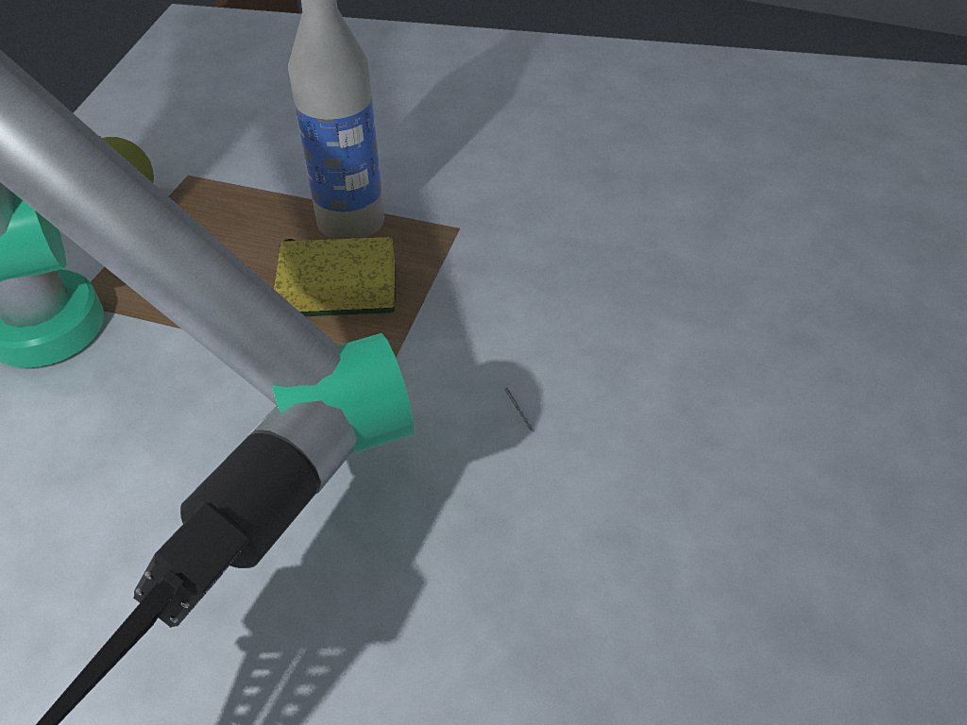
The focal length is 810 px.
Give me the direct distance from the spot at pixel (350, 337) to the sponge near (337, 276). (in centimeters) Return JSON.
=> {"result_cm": 6.1}
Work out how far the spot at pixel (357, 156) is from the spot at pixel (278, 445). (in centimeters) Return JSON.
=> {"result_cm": 38.2}
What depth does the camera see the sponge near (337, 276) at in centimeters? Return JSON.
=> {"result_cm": 79.0}
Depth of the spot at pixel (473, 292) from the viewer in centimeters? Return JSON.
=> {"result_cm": 83.4}
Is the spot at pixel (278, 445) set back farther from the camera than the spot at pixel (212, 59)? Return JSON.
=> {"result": false}
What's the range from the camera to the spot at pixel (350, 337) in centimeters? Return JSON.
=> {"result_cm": 78.9}
